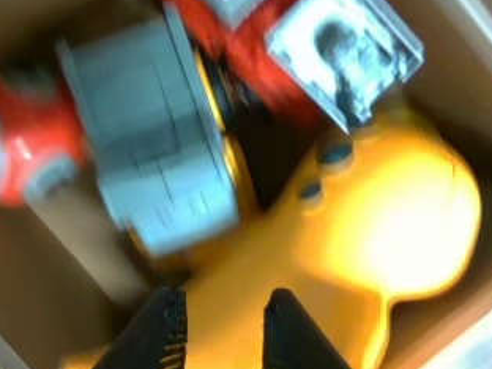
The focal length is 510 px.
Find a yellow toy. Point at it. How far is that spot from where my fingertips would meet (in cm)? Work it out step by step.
Where the fingertips would meet: at (212, 316), depth ≈ 9.5 cm
Yellow toy: at (361, 242), depth ≈ 16.5 cm
Ahead = object depth - fingertip depth = 16.5 - 9.5 = 7.0 cm
Right of the fingertips ≈ 4.7 cm
Down from the fingertips ≈ 0.1 cm
Total distance = √(ahead² + right² + down²) = √(7.0² + 4.7² + 0.1²) = 8.4 cm
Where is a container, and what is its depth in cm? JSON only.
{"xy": [21, 294], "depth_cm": 19.1}
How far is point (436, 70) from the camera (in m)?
0.197
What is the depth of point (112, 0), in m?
0.241
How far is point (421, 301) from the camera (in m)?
0.181
